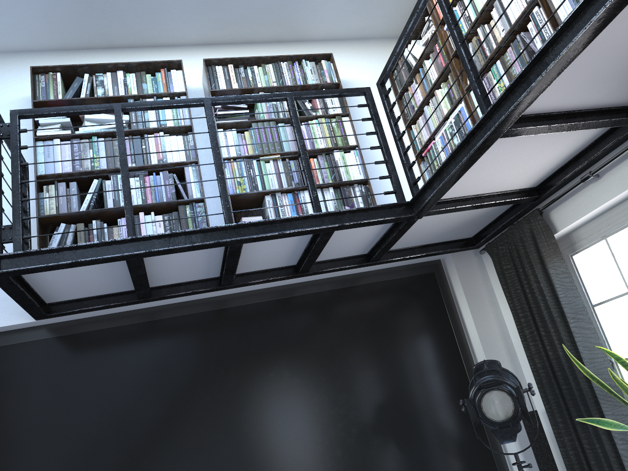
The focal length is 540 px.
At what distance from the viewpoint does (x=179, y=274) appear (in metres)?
3.43

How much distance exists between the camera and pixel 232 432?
3.47 metres

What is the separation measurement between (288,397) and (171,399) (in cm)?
76

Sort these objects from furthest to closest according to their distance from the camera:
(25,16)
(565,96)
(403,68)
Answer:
1. (403,68)
2. (25,16)
3. (565,96)

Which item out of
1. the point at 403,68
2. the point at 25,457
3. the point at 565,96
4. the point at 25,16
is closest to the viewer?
the point at 565,96

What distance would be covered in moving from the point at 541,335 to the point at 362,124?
2129mm

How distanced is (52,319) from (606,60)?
335cm

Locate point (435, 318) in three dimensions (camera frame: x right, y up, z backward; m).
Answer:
(0.91, -0.79, -4.07)

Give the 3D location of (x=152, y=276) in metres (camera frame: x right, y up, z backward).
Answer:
(-0.99, -0.39, -3.34)

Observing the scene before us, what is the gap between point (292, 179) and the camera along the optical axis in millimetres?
3855

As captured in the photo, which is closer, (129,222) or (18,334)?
(129,222)

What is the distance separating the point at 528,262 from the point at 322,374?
1566mm

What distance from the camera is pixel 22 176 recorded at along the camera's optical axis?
3318mm

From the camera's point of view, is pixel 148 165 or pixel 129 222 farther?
pixel 148 165

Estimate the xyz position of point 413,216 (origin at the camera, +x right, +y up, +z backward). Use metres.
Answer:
(0.58, -0.01, -3.17)

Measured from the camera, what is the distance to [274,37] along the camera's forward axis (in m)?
4.62

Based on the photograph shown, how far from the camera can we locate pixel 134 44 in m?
4.33

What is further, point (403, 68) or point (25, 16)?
point (403, 68)

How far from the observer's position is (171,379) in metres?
3.52

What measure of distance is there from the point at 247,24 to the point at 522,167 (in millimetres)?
2529

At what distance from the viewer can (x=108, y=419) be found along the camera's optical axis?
3352mm

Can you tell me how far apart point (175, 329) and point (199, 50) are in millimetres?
2282

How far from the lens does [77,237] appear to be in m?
3.40
